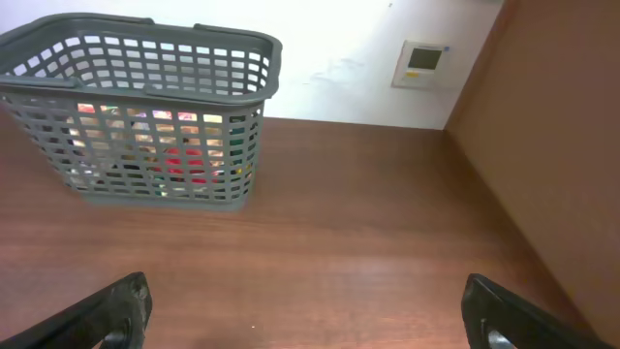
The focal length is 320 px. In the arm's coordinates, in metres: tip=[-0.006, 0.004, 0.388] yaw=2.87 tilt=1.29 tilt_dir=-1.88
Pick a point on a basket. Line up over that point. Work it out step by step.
Basket: pixel (134, 95)
Spot straight below the gripper: below the image
Error right in the image ≈ -0.218 m
Error up in the image ≈ 0.332 m
Image right, in the arm's axes = (cos(yaw), sin(yaw)) = (cos(2.87), sin(2.87)) = (-0.963, 0.268)
Image up, in the arm's axes = (-sin(yaw), cos(yaw)) = (-0.268, -0.963)
Move = error right · image right + error up · image up = -0.218 · (-0.963, 0.268) + 0.332 · (-0.268, -0.963) = (0.121, -0.378) m
New position = tip + move = (-0.006, 0.004) + (0.121, -0.378) = (0.115, -0.374) m
Distance to move = √(0.121² + (-0.378)²) = 0.397 m
Already lined up (within 0.02 m)? 0.397 ≥ 0.02, so no
